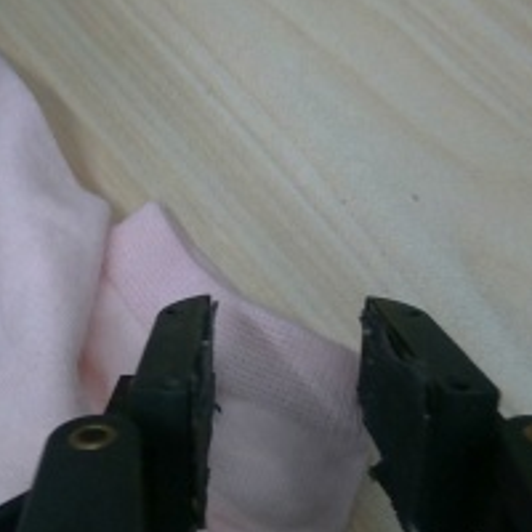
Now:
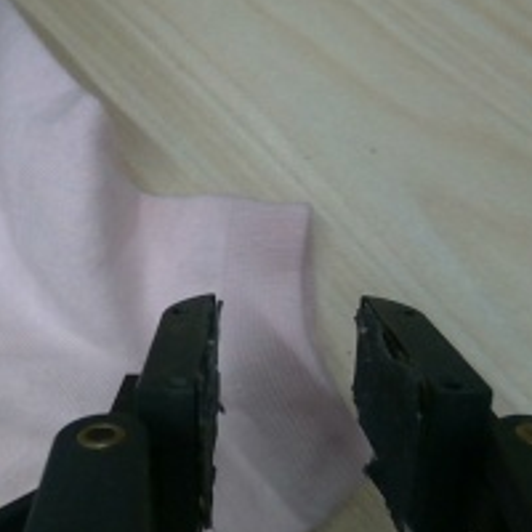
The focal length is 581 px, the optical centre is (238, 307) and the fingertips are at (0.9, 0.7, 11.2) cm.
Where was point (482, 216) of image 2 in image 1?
[531, 279]
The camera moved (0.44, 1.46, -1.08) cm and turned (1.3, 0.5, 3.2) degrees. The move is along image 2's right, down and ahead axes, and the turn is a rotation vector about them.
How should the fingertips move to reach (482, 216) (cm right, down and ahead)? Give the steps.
Same point in image 1: (531, 279)
Lens distortion: small
Corrected for the turn = (531, 279) rotated by (-1.3, -0.5, -3.2) degrees = (523, 276)
Parallax in y = 276 - 216 = 60 px
Pixels from centre = 276 - 307 = -31 px
Depth = (focal length * move down - pixels from centre * move ahead) / parallax = (581 * 1.46 - (-31) * (-1.08)) / 60 = (848.26 - 33.48) / 60 = 814.78 / 60 = 13.6 cm
Right of the camera = (x - centre x) * depth / focal length = (482 - 238) * 13.6 / 581 = 5.7 cm
Down from the camera = (y - centre y) * depth / focal length = (216 - 307) * 13.6 / 581 = -2.1 cm
Offset = (right, down, depth) - fingertips = (5.7, -2.1, 13.6) - (0.9, 0.7, 11.2) = (4.8, -2.8, 2.4) cm
Between the fingers? no
